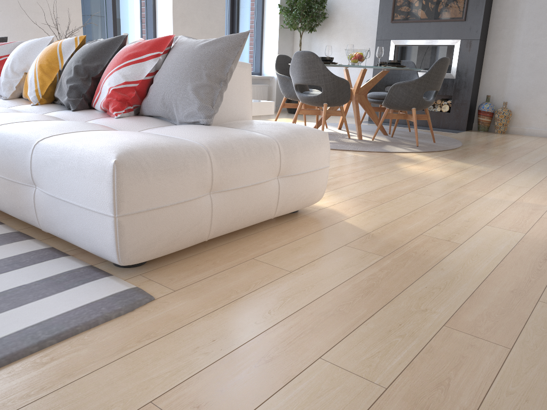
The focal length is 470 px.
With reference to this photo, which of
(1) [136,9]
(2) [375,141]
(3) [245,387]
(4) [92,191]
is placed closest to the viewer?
(3) [245,387]

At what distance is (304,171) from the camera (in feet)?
7.18

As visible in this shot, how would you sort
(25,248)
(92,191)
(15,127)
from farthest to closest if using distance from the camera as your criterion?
1. (15,127)
2. (25,248)
3. (92,191)

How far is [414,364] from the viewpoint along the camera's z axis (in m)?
1.17

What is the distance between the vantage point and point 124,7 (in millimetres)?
6184

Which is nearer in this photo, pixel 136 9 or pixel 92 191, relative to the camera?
pixel 92 191

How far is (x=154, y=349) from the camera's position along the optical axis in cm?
118

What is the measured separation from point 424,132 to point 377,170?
9.60 feet

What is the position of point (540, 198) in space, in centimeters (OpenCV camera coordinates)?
(164, -4, 290)

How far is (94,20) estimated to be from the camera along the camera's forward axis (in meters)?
5.91

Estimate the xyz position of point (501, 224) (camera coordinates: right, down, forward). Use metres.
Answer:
(1.13, 0.10, 2.34)

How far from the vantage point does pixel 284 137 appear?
82.5 inches

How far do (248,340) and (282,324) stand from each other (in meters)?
0.13

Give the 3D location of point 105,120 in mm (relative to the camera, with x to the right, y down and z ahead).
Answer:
(-782, -394, 2205)

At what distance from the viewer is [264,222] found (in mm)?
2213

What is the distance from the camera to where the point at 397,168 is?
3648 mm

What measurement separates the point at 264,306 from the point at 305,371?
13.1 inches

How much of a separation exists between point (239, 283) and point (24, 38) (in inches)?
180

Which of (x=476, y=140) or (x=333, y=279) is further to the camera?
(x=476, y=140)

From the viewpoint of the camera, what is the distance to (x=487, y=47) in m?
6.49

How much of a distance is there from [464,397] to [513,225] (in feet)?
5.04

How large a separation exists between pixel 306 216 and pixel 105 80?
1217mm

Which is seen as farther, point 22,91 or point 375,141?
point 375,141
